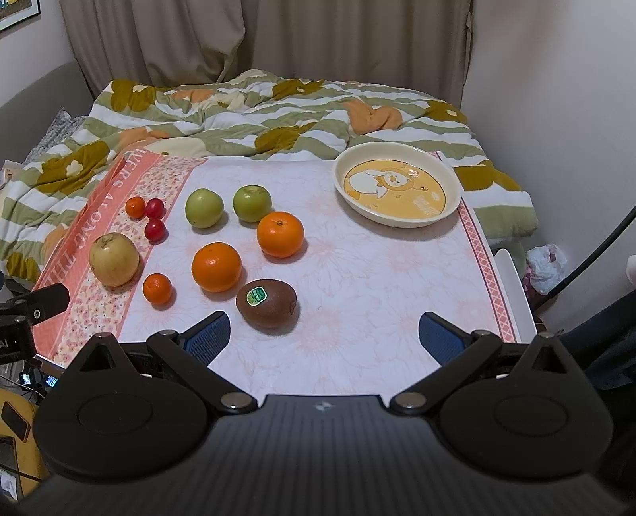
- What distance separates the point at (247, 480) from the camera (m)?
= 0.035
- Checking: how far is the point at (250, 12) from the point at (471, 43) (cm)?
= 105.0
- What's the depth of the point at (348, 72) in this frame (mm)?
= 1330
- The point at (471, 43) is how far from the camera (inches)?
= 40.5
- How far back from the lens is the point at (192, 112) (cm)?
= 97.5
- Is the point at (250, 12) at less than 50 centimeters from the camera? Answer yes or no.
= no
